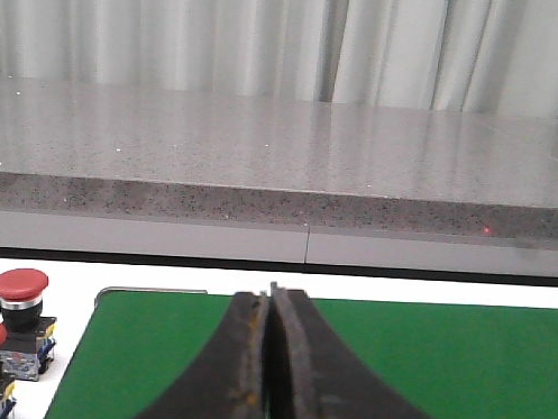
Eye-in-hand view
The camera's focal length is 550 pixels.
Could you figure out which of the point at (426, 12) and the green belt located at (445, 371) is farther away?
the point at (426, 12)
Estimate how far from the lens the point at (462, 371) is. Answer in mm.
347 mm
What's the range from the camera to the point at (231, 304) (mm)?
111 mm
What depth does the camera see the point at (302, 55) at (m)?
1.046 m
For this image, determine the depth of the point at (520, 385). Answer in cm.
33.8 cm
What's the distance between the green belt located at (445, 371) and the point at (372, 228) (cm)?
26.0 cm
